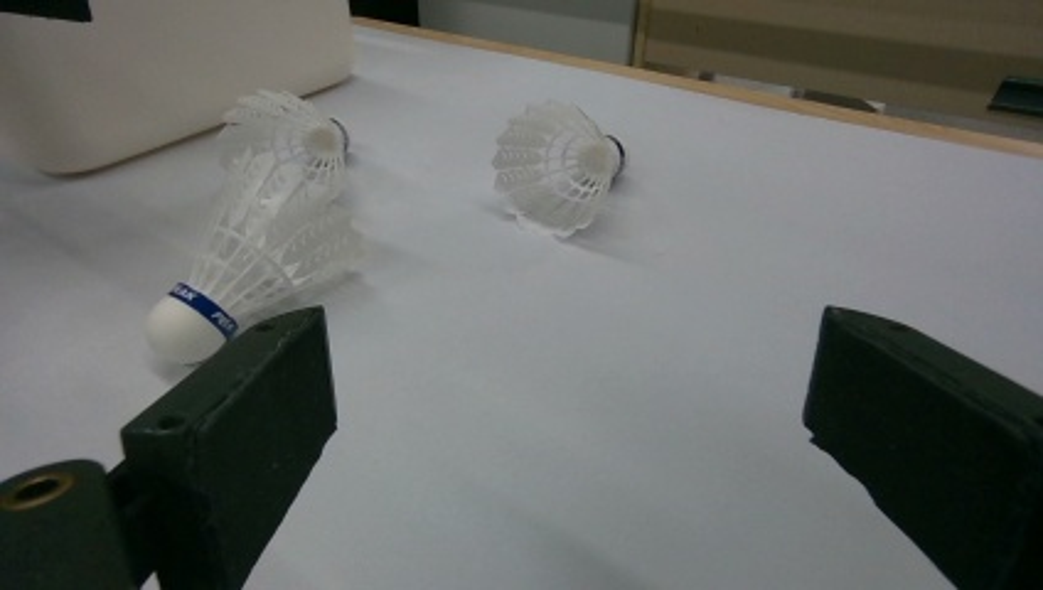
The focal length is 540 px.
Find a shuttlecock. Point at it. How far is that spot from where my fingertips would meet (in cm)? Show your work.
Where the fingertips would meet: at (562, 325), depth ≈ 11.2 cm
Shuttlecock: at (559, 161), depth ≈ 25.8 cm
Forward = object depth - fingertip depth = 25.8 - 11.2 = 14.6 cm
Right of the fingertips ≈ 1.0 cm
Down from the fingertips ≈ -7.1 cm
Straight-line distance = √(forward² + right² + down²) = √(14.6² + 1.0² + (-7.1)²) = 16.3 cm
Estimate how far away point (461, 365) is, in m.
0.20
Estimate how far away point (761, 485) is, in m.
0.16
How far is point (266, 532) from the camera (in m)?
0.07
